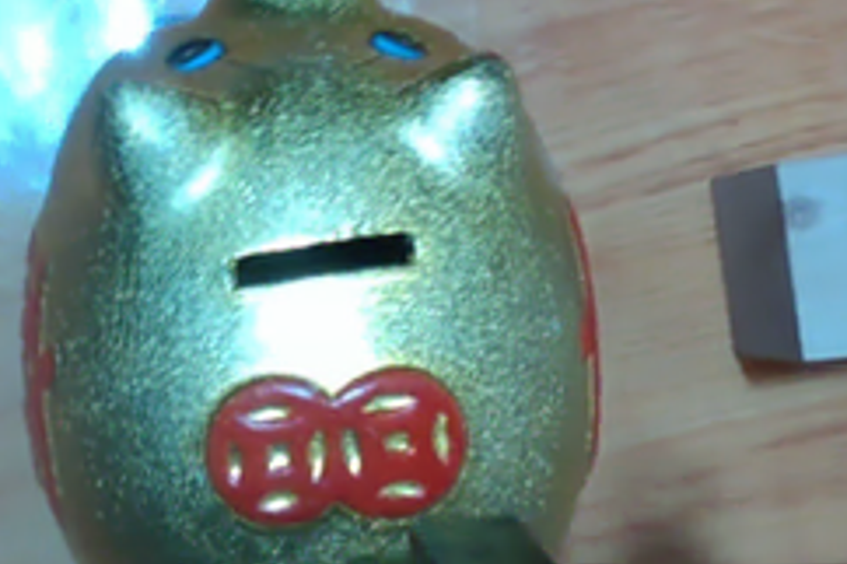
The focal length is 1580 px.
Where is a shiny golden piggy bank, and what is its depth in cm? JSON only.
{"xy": [313, 331], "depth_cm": 30.8}
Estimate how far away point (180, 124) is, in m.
0.319
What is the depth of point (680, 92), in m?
0.436
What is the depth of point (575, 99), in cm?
43.4
